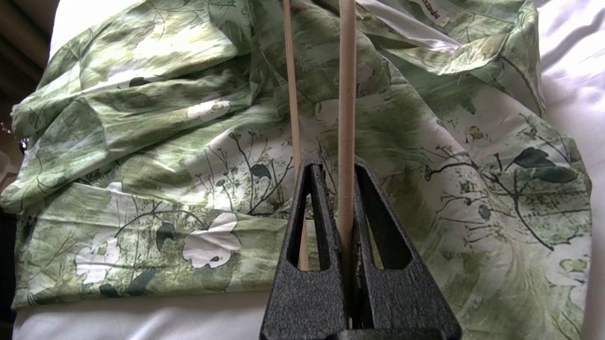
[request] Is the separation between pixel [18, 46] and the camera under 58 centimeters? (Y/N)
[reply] N.
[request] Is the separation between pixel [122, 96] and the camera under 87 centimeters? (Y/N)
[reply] Y.
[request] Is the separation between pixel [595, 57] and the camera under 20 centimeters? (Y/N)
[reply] N.
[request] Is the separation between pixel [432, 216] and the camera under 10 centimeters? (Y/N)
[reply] N.
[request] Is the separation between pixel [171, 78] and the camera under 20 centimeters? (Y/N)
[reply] N.
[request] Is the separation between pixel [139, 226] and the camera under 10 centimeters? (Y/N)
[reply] N.
